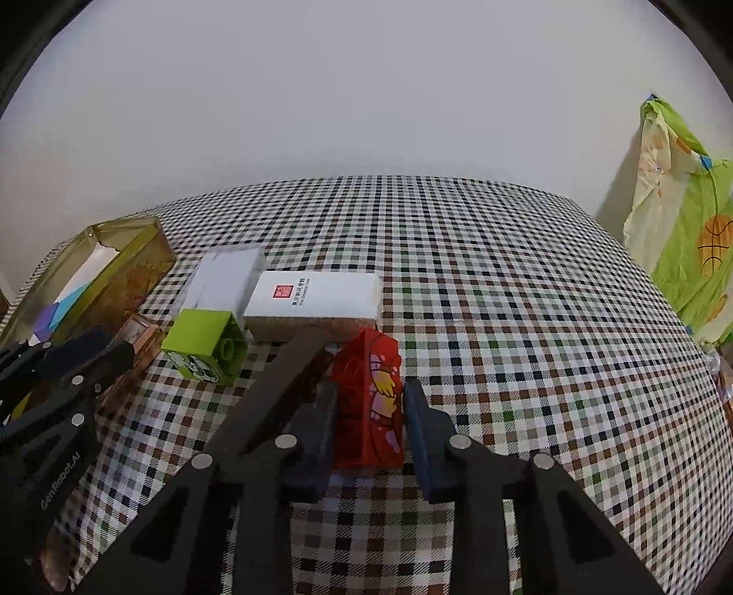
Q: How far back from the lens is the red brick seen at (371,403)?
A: 4.2 inches.
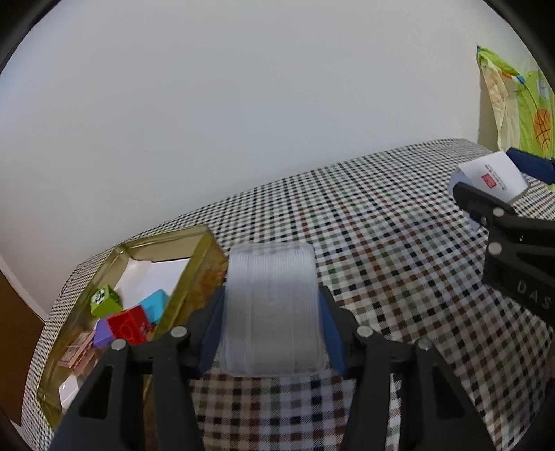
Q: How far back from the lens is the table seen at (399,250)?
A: 6.8 inches.
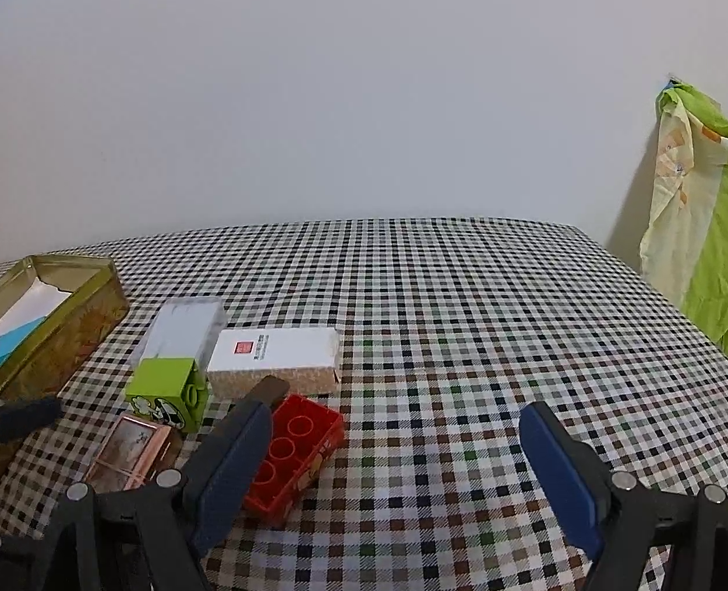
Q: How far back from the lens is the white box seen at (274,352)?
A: 7.8 inches.
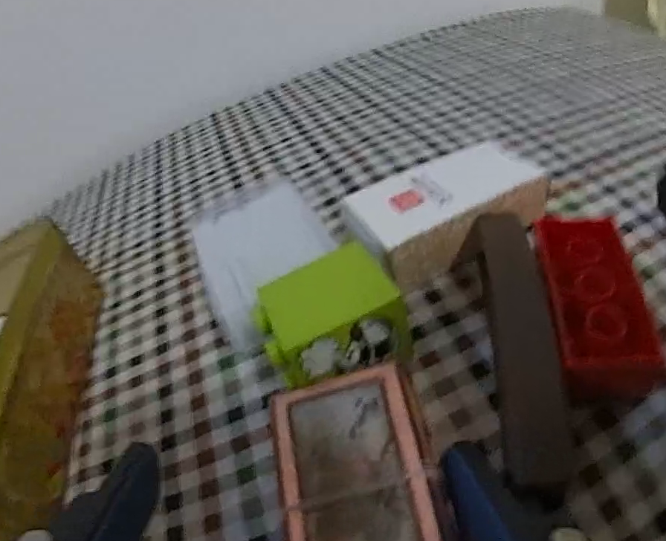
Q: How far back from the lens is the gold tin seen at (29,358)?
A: 6.3 inches.
